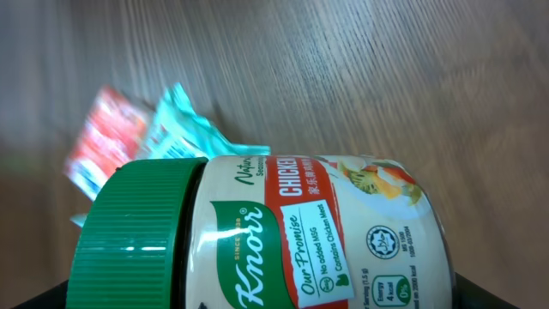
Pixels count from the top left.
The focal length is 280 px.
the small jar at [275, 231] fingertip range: 4.0 centimetres
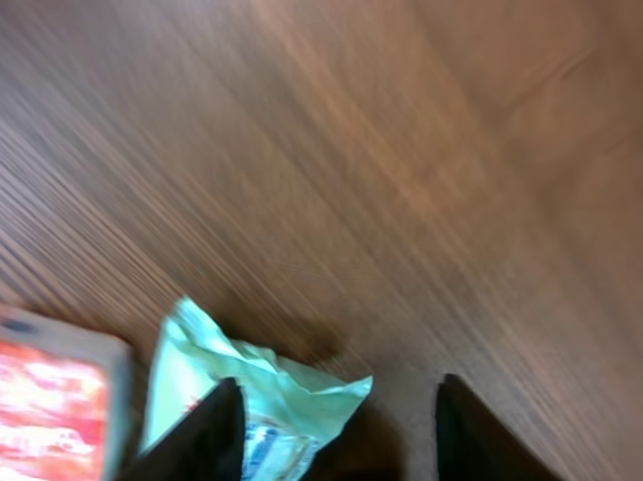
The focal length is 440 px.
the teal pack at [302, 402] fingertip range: 7.0 centimetres
